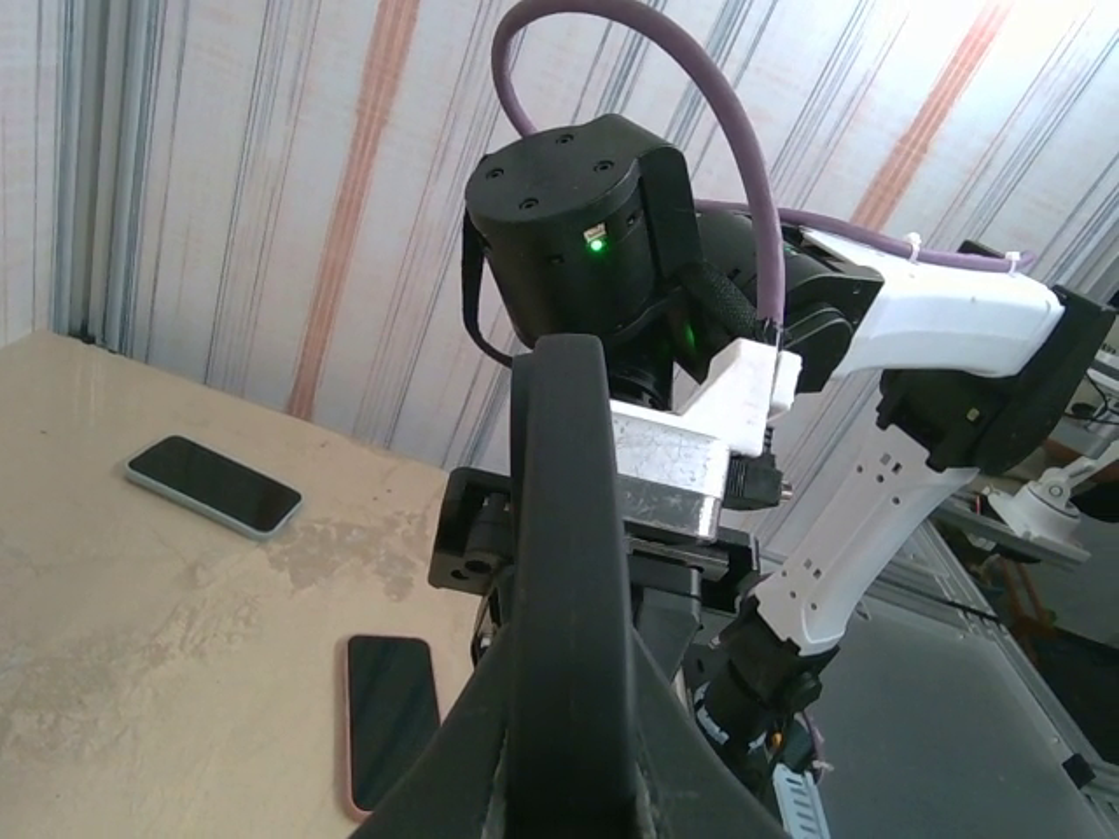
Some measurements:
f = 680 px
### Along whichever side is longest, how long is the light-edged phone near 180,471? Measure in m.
about 0.151 meters

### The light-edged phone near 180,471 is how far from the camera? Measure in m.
about 0.636 meters

